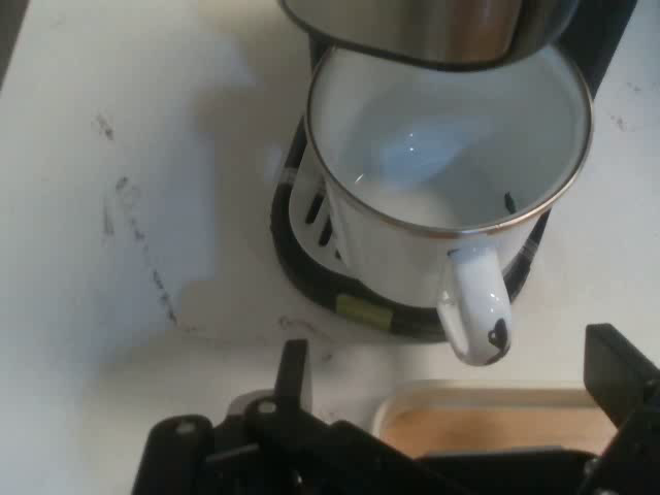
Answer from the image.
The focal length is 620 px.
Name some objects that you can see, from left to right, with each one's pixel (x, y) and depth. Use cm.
wooden tray: [423, 418], 24.9 cm
white enamel mug: [435, 180], 26.2 cm

